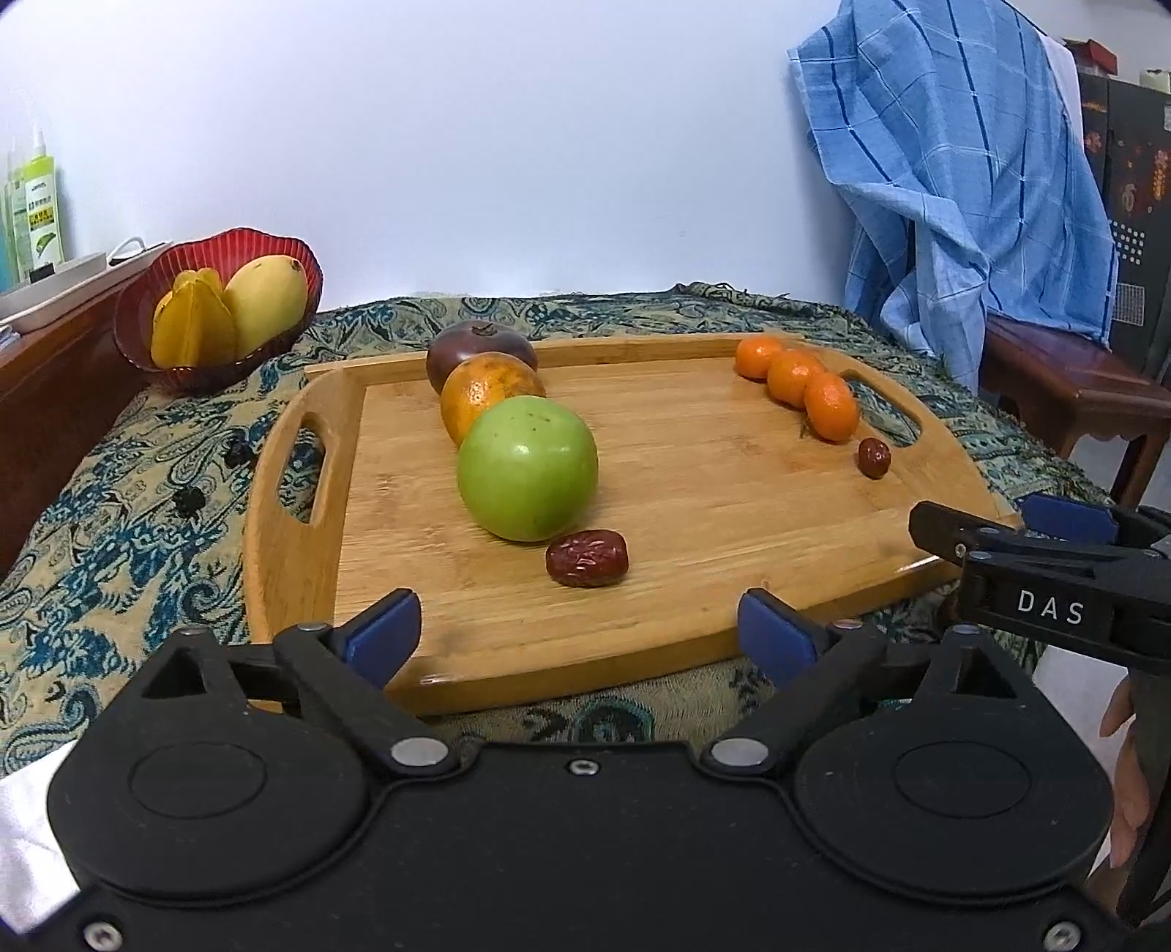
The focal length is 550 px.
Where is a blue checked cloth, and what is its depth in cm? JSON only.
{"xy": [941, 133], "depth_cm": 51.3}
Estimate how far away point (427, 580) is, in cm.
21.1
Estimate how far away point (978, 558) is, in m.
0.140
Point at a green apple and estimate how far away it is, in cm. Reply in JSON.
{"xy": [526, 471], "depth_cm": 20.6}
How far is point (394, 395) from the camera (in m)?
0.339
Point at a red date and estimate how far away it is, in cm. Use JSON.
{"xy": [579, 560], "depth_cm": 20.4}
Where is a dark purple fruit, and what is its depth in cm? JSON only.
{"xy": [469, 338], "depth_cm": 30.6}
